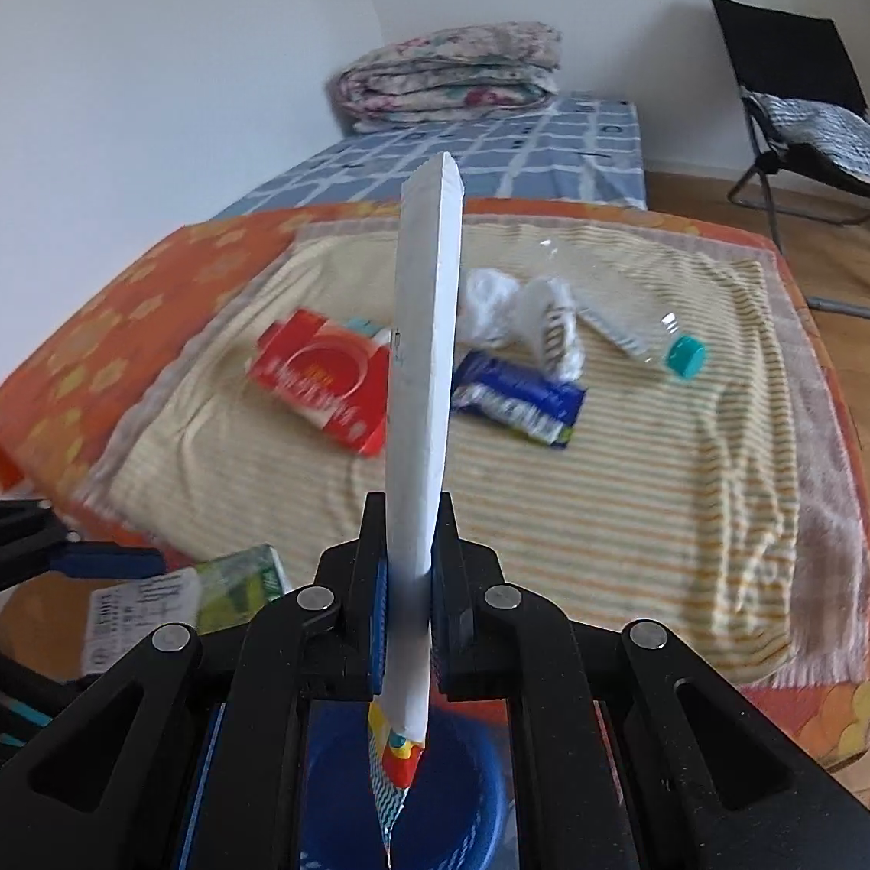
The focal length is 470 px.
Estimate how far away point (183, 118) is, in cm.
92.2
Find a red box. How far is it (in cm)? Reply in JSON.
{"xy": [322, 368], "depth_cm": 34.9}
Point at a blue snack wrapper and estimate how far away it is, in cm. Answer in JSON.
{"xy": [495, 389], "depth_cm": 33.0}
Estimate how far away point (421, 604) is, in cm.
9.1
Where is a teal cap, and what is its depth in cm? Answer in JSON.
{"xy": [686, 355], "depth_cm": 29.8}
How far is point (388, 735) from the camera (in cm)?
10.0
